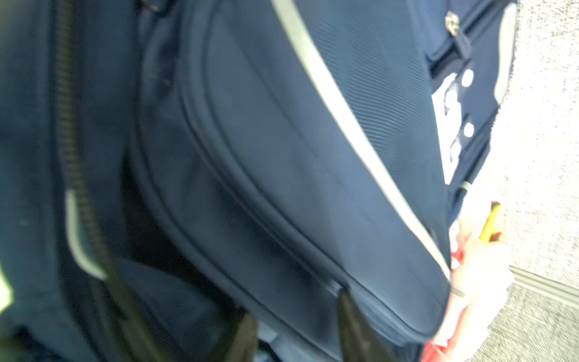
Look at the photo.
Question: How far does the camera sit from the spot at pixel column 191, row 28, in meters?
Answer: About 0.061 meters from the camera.

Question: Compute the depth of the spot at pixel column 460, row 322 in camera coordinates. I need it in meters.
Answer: Close to 0.301 meters.

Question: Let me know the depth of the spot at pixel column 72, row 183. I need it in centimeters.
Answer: I'd say 6.3 centimeters.

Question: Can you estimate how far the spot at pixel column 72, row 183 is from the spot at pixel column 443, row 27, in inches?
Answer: My estimate is 8.9 inches.

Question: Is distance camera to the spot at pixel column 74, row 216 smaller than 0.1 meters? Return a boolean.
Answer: true

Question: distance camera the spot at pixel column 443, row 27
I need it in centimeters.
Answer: Looks like 14.8 centimeters.

